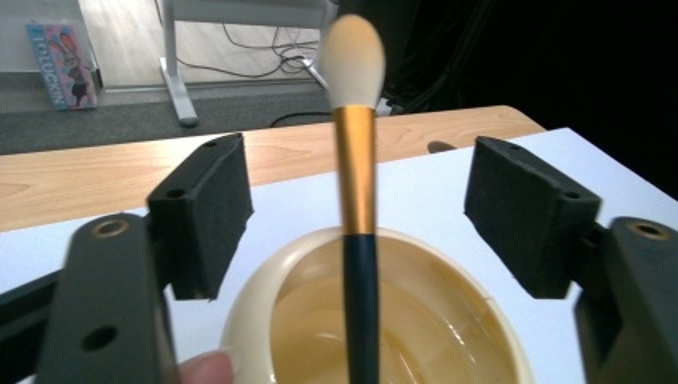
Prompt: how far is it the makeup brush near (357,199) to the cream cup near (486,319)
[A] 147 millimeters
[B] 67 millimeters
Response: B

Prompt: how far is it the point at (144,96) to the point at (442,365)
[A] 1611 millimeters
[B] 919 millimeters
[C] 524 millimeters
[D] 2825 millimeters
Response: A

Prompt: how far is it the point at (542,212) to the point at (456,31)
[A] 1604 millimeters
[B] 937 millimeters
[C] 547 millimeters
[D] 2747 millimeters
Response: A

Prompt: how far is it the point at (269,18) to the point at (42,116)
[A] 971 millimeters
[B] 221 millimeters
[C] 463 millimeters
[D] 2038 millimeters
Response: A

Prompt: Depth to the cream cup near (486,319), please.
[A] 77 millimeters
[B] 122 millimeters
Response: B

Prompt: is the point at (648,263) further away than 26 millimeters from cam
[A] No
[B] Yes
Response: B

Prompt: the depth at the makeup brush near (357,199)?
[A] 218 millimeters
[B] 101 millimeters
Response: B

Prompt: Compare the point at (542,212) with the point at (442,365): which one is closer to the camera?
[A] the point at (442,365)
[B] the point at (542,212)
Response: B

